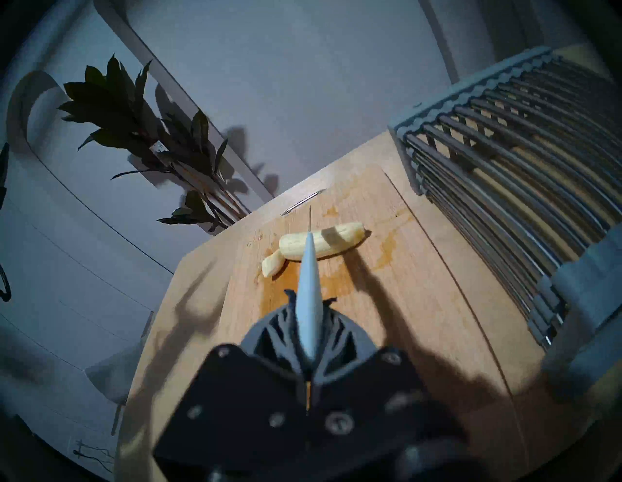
Where along the depth axis is the spot at <149, 271>, counting from the camera? Reply in plain English. Estimated at 1.96 m.
Give an estimate of the distance between the spot at <149, 271> and the spot at <151, 195>. Reply in plain English. About 0.74 m apart.
In this picture, how far from the camera is the spot at <104, 309>? Reply in plain English. The spot at <104, 309> sits about 1.80 m away.
Say whether the spot at <346, 99> sits closer to the lens than the spot at <255, 253> does. (yes/no) No.
What's the distance to the spot at <263, 164> from the camera position? Reply in plain English. Depth: 1.58 m.
Depth to the spot at <379, 124>, please. Reply in plain English. About 1.28 m from the camera.
